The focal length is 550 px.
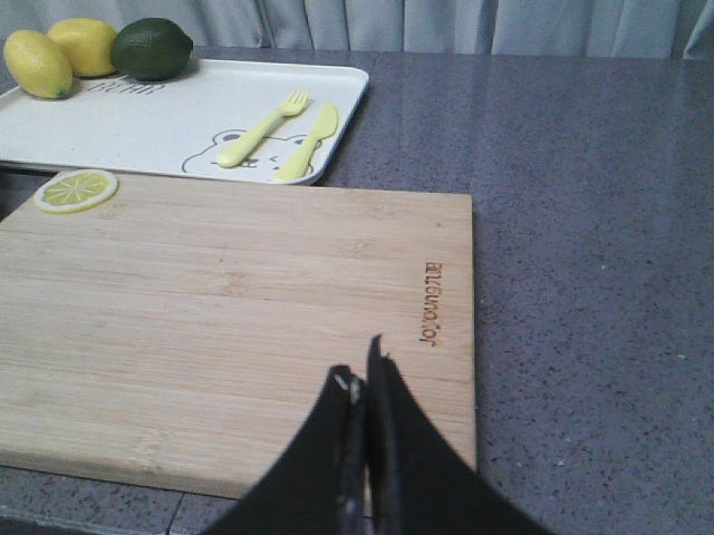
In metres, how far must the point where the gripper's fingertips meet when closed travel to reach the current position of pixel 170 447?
0.164

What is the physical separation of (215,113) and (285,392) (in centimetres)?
38.7

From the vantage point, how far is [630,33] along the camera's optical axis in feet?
2.204

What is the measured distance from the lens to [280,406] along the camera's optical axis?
0.261 m

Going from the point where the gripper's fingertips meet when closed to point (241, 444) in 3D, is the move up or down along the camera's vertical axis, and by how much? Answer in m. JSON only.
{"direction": "down", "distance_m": 0.052}

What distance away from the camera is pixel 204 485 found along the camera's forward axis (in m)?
0.239

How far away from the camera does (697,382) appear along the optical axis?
0.940 ft

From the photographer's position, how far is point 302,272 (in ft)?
1.111

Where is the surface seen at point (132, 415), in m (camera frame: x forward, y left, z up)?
(0.260, 0.104, -0.075)

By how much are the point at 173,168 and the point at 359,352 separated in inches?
11.03

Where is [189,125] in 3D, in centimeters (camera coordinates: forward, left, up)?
(55.0, 16.4, 12.9)

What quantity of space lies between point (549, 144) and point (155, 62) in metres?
0.431

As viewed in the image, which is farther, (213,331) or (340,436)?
(213,331)

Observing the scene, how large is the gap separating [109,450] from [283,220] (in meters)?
0.189

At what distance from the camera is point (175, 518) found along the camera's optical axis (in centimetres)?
23.7

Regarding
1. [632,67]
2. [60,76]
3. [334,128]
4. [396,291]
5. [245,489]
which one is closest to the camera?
[245,489]

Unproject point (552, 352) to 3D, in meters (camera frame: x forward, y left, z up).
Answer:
(0.305, -0.110, -0.054)

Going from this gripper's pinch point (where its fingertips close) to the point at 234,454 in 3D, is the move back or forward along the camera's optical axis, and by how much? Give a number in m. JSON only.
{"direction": "forward", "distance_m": 0.126}

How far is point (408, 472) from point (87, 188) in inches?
16.19

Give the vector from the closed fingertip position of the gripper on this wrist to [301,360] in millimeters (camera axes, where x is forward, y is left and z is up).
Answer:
(166, 29, -23)

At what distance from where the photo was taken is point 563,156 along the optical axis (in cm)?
48.6

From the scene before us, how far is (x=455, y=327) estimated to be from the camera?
299 millimetres

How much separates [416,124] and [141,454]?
0.406 metres

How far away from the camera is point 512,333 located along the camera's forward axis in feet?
1.041

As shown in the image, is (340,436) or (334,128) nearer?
(340,436)

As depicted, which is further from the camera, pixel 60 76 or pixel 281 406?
pixel 60 76

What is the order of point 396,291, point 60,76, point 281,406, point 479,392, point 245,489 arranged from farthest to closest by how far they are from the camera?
point 60,76
point 396,291
point 479,392
point 281,406
point 245,489
